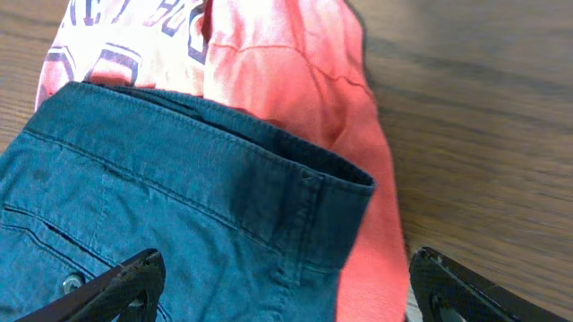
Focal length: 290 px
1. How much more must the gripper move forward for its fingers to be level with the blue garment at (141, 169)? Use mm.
Looks like 64 millimetres.
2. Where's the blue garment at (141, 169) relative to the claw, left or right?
For the blue garment at (141, 169), it's left.
